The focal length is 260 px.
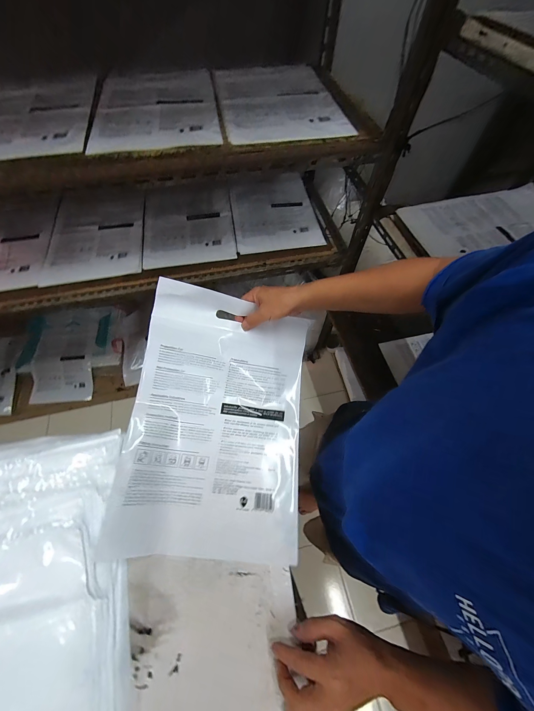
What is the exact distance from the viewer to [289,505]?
434 millimetres

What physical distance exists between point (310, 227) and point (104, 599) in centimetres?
106.7

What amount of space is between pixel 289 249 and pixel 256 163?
309mm

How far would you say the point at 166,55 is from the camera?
0.79m

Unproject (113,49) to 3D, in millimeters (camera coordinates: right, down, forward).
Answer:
(-449, -896, 759)

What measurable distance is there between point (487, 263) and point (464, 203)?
717mm

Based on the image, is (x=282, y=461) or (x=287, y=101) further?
(x=287, y=101)

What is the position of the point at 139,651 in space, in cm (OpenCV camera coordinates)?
(-17.0, 39.5, 34.6)

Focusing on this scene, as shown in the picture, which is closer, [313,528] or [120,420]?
[313,528]

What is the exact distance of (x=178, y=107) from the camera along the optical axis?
2.233ft

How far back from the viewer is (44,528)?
355 mm

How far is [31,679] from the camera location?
30.1 cm

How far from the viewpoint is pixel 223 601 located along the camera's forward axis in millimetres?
367

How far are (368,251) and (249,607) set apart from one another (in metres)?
1.27

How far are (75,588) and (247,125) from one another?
0.95 metres

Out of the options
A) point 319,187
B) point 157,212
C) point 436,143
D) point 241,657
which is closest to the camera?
point 241,657

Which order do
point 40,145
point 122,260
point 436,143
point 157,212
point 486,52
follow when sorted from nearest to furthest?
point 486,52 < point 40,145 < point 436,143 < point 122,260 < point 157,212

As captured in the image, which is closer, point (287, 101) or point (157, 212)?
point (287, 101)

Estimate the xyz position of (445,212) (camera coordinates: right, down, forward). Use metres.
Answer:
(0.528, -0.424, 0.769)

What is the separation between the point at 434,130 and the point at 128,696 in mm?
1152

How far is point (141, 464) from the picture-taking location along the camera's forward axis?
0.41 metres

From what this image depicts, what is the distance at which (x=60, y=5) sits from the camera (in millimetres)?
650

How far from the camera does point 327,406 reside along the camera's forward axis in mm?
1360
